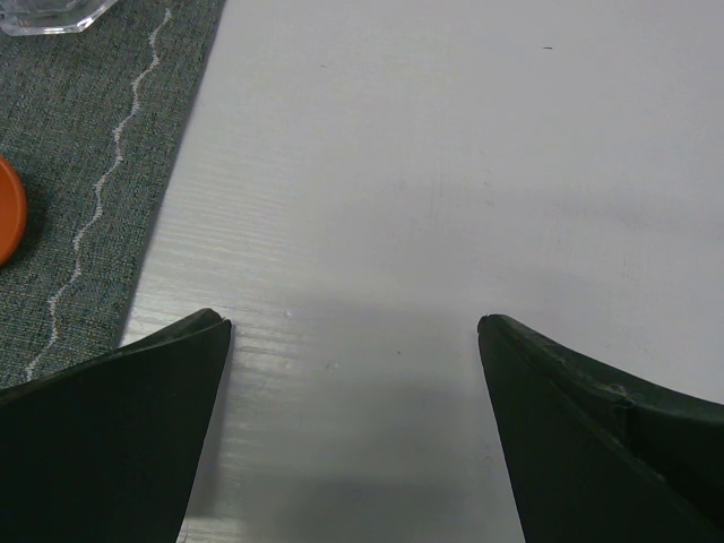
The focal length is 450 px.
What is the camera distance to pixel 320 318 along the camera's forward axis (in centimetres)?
15.8

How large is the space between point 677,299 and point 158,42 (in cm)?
23.6

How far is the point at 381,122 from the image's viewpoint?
0.184 m

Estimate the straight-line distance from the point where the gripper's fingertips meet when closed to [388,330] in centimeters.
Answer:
1.7

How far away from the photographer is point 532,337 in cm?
11.8

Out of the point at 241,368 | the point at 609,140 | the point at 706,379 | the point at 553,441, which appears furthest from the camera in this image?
the point at 609,140

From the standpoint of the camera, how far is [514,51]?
0.205m

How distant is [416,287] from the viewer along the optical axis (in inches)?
6.52

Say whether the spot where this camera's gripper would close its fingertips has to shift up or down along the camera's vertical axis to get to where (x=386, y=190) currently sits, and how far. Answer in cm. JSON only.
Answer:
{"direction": "up", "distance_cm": 4.9}

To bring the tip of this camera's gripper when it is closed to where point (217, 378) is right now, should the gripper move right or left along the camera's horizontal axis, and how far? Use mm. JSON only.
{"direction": "left", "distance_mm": 43}

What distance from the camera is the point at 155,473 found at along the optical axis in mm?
98

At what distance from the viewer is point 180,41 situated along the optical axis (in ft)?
0.598

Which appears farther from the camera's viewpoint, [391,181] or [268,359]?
[391,181]

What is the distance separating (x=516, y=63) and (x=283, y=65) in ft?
0.347

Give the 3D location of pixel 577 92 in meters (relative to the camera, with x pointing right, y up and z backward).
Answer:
(0.100, 0.081, -0.202)

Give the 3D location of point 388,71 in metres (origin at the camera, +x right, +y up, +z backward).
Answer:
(0.013, 0.085, -0.192)

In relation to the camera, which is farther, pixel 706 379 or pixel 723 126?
pixel 723 126

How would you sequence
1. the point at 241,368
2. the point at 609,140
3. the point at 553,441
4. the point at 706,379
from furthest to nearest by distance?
the point at 609,140 → the point at 706,379 → the point at 241,368 → the point at 553,441

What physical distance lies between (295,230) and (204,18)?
103mm

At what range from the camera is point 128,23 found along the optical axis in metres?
0.181

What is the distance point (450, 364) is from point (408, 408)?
2.2cm

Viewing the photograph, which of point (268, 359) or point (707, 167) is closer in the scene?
point (268, 359)

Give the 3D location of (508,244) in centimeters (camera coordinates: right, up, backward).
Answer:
(5.9, 0.9, -17.6)

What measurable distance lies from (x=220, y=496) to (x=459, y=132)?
0.534 feet

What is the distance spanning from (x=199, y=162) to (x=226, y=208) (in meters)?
0.022

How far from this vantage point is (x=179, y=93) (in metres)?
0.175

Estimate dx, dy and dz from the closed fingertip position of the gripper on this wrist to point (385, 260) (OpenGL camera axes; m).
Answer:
(0.012, 0.021, -0.018)
